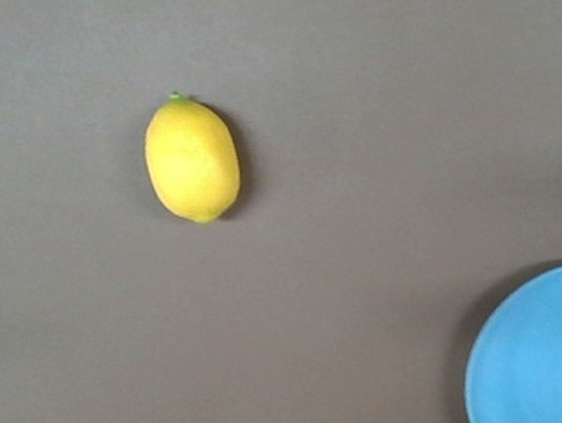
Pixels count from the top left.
what is distance of the point at column 222, row 51 to the camera
52.8 cm
Point to the yellow lemon, then give the depth in centimeters.
column 192, row 162, 48.3 cm
How much distance lies between the point at column 351, row 255 and the point at column 72, row 287, point to point?
22.5 cm
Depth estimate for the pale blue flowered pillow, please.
not visible
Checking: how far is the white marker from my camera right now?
can't see any white marker
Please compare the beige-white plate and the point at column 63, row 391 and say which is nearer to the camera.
beige-white plate not visible
